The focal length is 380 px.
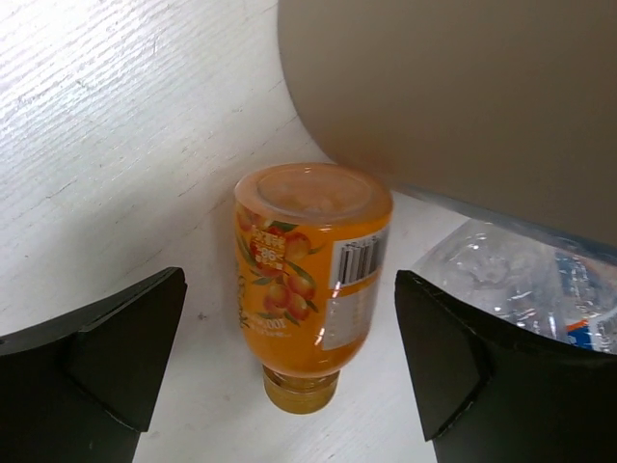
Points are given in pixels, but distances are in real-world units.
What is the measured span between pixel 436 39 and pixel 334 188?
0.068 meters

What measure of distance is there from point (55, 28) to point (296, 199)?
0.111 m

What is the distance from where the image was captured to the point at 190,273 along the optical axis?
0.605 ft

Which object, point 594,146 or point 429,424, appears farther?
point 429,424

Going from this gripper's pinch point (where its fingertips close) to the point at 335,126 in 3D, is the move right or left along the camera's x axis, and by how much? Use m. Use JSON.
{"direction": "right", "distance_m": 0.020}

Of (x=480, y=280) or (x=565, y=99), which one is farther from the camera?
(x=480, y=280)

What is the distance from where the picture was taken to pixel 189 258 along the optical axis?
0.598 ft

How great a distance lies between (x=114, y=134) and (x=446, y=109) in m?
0.130

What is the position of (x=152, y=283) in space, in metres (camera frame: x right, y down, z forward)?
(-0.049, 0.016, 0.125)

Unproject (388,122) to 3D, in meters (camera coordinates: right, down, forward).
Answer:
(0.029, -0.037, 0.124)

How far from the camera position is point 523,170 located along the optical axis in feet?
0.284

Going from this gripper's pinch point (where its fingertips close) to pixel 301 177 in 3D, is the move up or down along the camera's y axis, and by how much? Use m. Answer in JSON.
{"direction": "up", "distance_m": 0.040}

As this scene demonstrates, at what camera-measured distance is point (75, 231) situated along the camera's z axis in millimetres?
160

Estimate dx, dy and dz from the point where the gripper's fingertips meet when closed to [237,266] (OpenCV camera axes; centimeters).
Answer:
(-2.0, -0.4, 0.2)

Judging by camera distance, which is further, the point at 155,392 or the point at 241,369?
the point at 241,369

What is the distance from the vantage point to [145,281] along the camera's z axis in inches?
5.00

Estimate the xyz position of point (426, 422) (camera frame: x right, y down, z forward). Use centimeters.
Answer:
(3.7, 5.6, 11.2)

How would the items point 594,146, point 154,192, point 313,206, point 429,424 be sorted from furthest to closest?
point 154,192 > point 313,206 > point 429,424 > point 594,146

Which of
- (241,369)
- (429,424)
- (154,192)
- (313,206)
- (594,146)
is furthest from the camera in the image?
(241,369)

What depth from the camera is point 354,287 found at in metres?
0.139

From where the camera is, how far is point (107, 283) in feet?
0.558

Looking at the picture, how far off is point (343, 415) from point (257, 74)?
213mm

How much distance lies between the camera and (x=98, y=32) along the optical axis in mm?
146

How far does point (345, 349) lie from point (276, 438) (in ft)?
0.378

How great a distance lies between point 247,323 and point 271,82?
0.111 metres

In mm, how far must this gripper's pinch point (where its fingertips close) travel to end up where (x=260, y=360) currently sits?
43

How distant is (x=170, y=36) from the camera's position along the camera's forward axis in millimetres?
156
